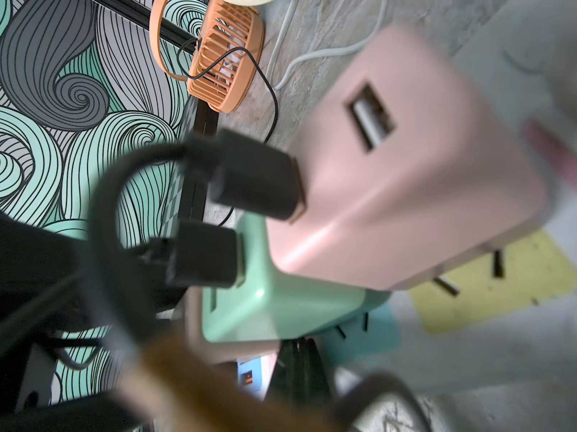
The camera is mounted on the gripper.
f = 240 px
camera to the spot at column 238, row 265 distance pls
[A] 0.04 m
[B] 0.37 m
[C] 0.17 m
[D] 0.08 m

[D] 0.08 m

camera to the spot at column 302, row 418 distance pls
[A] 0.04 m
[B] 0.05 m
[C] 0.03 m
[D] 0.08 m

[B] 0.05 m

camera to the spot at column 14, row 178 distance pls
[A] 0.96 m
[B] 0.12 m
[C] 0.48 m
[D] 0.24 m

[C] 0.48 m

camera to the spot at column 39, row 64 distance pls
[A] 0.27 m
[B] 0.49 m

[B] 0.49 m

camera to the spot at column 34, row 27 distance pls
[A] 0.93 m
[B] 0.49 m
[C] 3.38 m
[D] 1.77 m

[B] 0.49 m

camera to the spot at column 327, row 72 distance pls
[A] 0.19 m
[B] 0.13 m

[A] 0.19 m

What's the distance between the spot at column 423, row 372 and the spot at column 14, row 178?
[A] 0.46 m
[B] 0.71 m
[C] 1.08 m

[B] 0.71 m

